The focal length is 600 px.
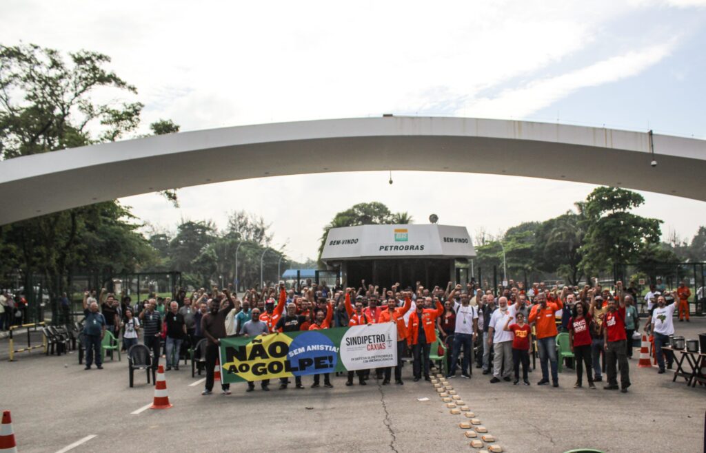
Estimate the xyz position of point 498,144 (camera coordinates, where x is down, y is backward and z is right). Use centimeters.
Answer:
(-315, -2325, 562)

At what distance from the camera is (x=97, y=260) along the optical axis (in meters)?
41.5

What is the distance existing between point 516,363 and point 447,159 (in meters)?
15.2

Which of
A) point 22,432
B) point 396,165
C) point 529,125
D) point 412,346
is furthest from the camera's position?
point 396,165

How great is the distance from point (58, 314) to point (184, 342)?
46.9 ft

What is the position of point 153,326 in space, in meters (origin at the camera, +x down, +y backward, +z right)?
(2.43, -14.62, -4.84)

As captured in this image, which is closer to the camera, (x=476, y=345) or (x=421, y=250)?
(x=476, y=345)

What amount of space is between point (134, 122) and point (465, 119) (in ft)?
57.2

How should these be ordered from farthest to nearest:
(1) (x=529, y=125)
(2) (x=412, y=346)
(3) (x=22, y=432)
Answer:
(1) (x=529, y=125) → (2) (x=412, y=346) → (3) (x=22, y=432)

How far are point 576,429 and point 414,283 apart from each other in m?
19.1

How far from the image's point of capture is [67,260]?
104 feet

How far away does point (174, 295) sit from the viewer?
22.2 meters

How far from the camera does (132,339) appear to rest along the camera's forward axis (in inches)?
637

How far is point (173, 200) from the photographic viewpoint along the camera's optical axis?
3194 cm

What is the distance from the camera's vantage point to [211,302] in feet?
38.0

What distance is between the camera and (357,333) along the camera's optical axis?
11938mm

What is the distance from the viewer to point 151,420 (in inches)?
345

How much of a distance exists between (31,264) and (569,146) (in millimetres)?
26091

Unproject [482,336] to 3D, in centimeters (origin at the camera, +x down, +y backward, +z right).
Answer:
(254, -1393, 299)

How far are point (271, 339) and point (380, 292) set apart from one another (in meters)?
15.8

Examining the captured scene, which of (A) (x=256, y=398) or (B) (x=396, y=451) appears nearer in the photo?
(B) (x=396, y=451)

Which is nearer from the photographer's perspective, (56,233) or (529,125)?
(529,125)

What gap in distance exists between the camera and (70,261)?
113 ft
